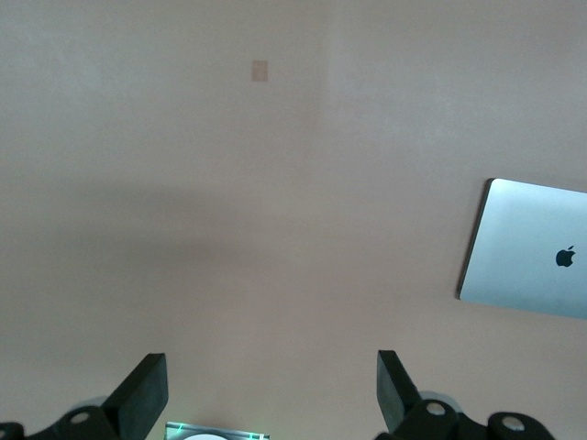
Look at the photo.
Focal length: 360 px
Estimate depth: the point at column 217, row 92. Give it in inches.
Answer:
21.1 in
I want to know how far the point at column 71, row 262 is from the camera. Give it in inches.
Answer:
23.4 in
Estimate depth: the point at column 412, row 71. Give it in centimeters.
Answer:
52.7 cm
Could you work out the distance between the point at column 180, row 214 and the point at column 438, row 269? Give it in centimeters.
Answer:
43.7 cm
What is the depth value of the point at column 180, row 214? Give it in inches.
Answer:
22.7 in
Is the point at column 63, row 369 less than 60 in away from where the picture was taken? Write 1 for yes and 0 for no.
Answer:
1
